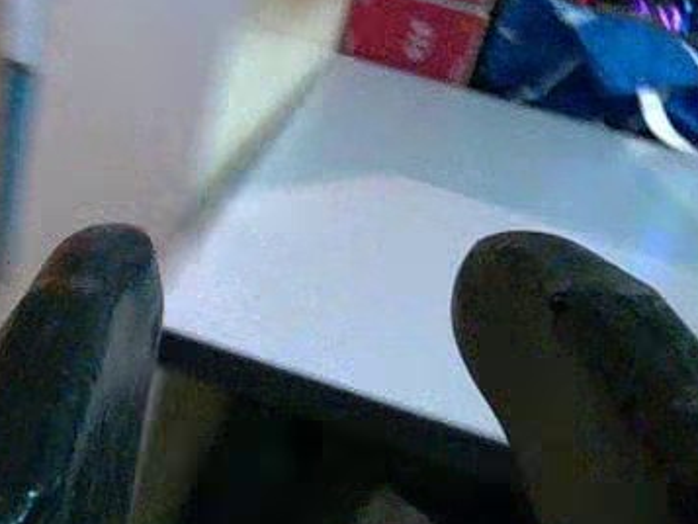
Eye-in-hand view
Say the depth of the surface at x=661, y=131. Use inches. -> The camera is separated from the surface at x=661, y=131 by 39.1 in.
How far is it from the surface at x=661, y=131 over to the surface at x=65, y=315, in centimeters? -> The Euclidean distance from the surface at x=661, y=131 to the surface at x=65, y=315 measures 101.7 cm.
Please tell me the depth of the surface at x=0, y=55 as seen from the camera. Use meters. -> The camera is separated from the surface at x=0, y=55 by 0.363 m.
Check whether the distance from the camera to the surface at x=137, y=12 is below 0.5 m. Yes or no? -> Yes
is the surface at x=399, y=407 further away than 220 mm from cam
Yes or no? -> Yes
